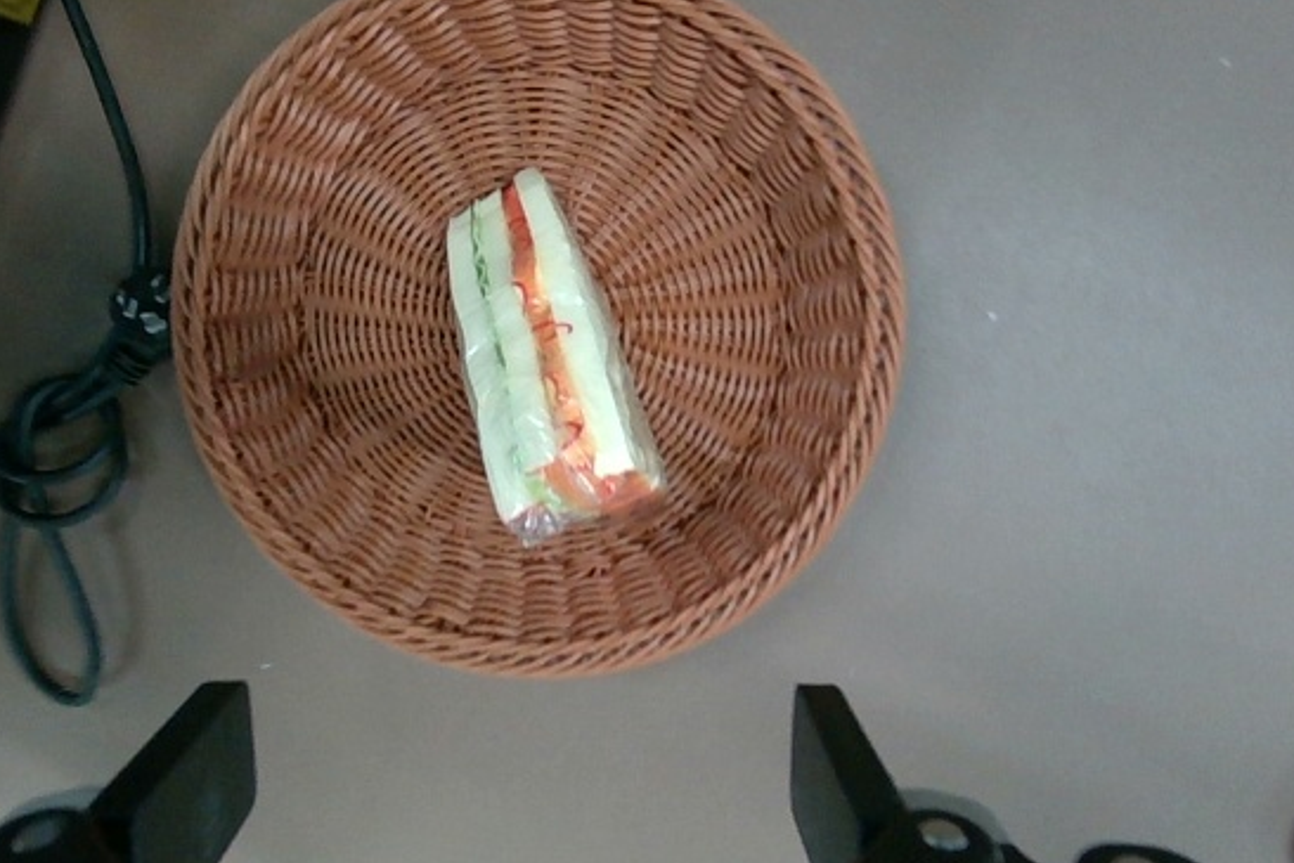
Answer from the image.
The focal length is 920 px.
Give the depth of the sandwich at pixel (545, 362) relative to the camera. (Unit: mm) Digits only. 323
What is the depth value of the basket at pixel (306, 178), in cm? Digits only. 38.9
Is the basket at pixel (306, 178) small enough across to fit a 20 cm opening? no
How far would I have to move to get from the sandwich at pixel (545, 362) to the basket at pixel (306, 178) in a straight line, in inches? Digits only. 5.8
